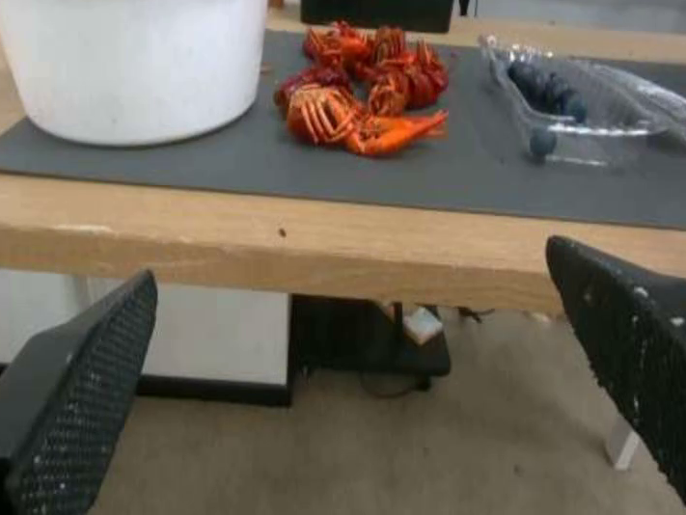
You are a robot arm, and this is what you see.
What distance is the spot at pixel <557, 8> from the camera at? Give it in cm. About 299.2 centimeters
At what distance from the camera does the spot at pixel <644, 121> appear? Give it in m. About 0.394 meters
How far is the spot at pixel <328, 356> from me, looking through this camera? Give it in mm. About 1264 millimeters
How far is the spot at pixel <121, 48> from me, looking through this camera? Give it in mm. About 290 millimeters
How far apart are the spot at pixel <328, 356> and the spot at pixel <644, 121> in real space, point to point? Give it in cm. About 95.7 centimeters
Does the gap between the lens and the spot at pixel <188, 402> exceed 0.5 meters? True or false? True
